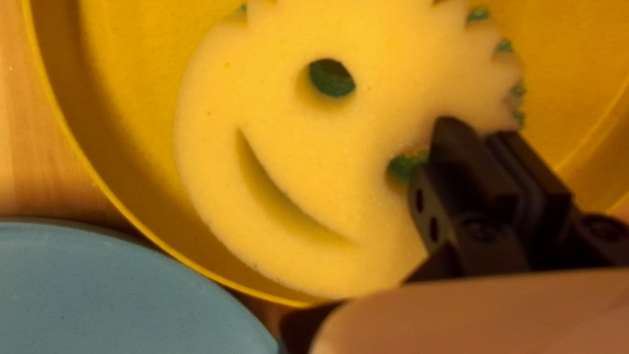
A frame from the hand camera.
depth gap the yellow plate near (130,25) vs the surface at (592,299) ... 11.4 centimetres
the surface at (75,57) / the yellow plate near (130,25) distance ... 2.3 centimetres
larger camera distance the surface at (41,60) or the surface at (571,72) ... the surface at (571,72)
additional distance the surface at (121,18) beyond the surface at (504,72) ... 4.1 centimetres
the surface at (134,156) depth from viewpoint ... 20.8 centimetres
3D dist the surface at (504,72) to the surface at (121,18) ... 12.7 centimetres
